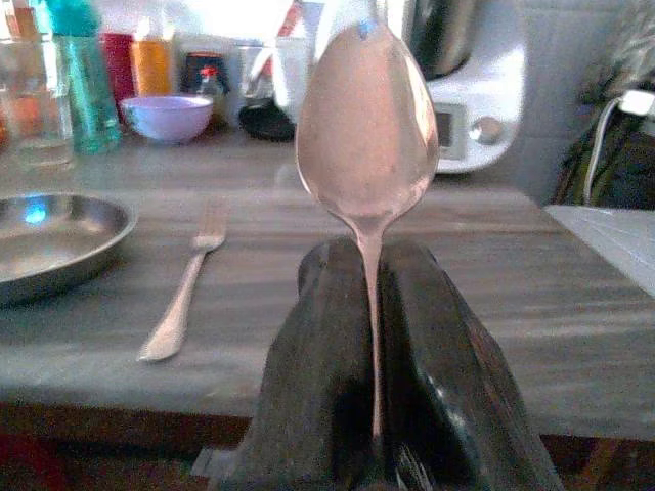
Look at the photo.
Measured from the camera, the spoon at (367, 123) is 4.5 in away.
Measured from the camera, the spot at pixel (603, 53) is 26.6 in away.
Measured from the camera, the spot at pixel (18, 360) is 8.6 in away.
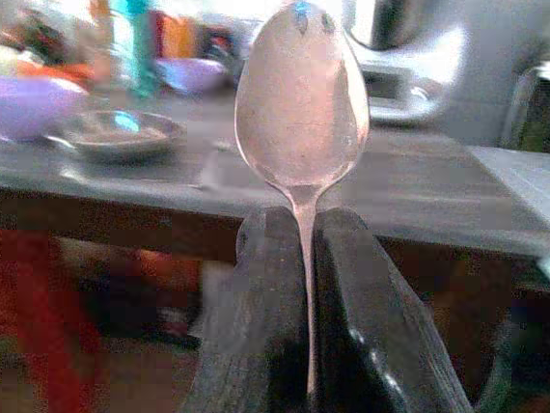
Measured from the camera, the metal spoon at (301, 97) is 4.6 in away.
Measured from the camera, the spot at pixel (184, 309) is 43.3 in away.
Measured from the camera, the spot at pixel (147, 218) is 15.6 in away.
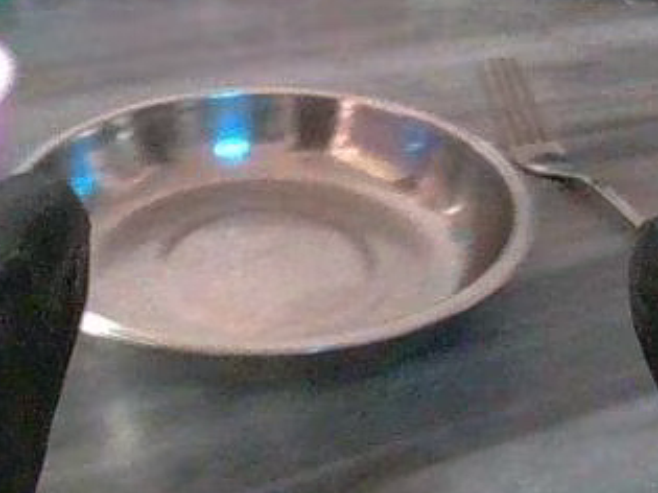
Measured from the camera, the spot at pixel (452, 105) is 15.3 in away.
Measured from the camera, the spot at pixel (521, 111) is 15.0 in away.
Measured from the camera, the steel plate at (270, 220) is 11.2 in away.
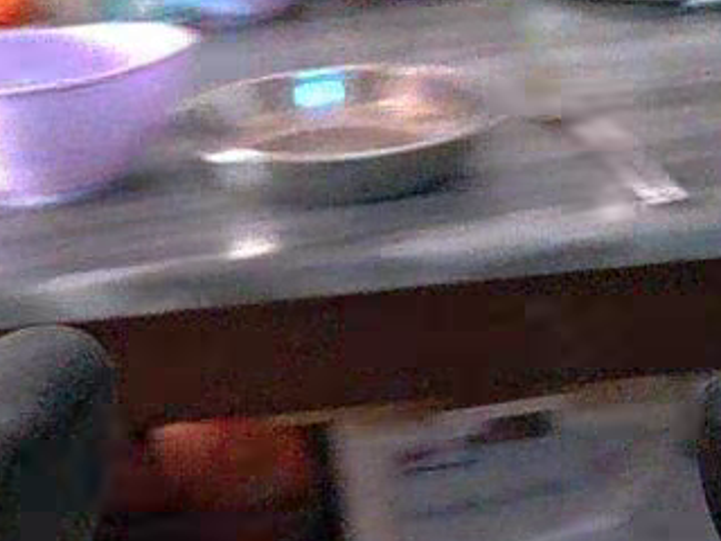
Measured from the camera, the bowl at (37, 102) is 14.7 in away.
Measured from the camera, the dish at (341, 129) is 19.2 in away.
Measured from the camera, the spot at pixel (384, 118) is 19.4 in away.
